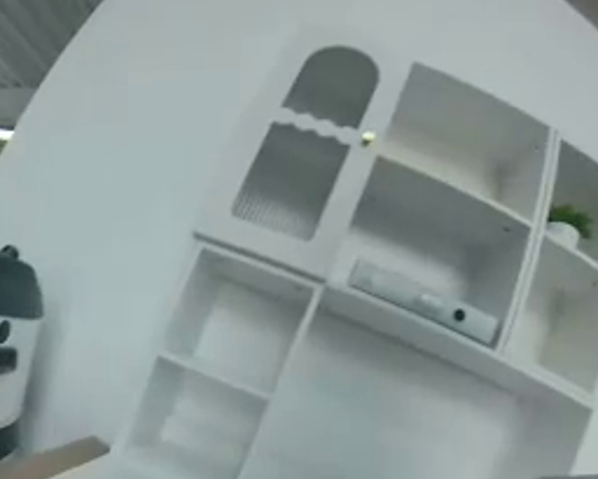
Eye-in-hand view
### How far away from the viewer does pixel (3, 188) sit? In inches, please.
Roughly 45.2 in.

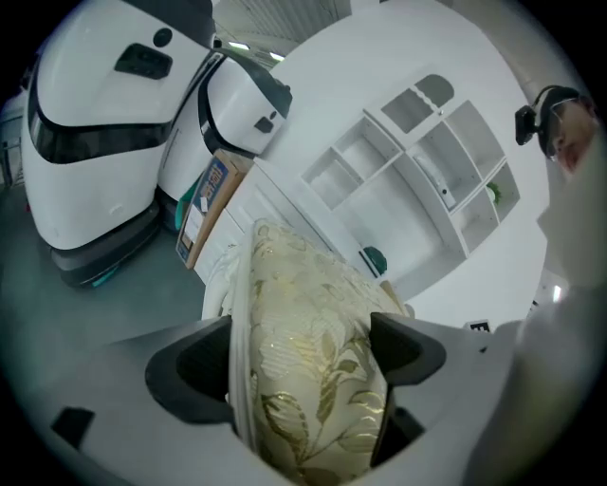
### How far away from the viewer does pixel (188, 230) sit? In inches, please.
Roughly 24.7 in.

